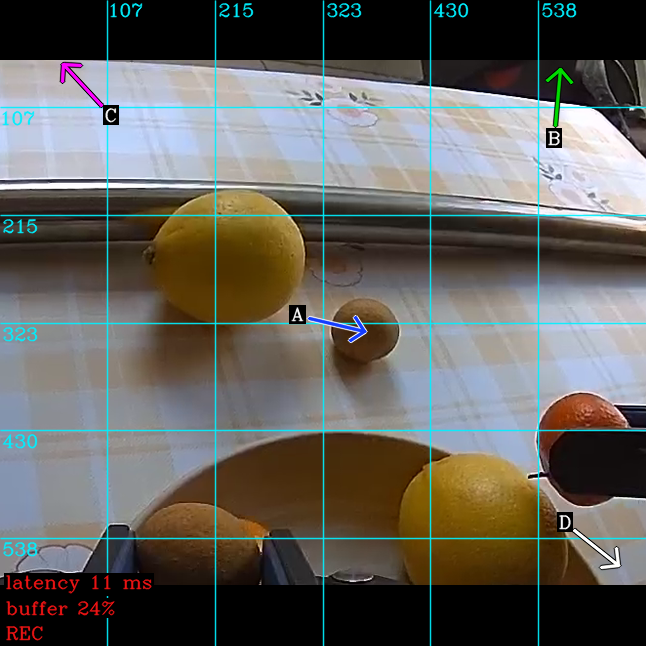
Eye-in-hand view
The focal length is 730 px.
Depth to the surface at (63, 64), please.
The surface at (63, 64) sits about 42.4 cm away.
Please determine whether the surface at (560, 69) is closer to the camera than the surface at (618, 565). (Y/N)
N
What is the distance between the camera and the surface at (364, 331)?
30.8 cm, roughly.
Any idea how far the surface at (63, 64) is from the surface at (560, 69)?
Straight line: 96.3 cm.
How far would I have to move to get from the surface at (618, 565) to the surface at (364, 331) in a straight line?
Roughly 15.5 cm in a straight line.
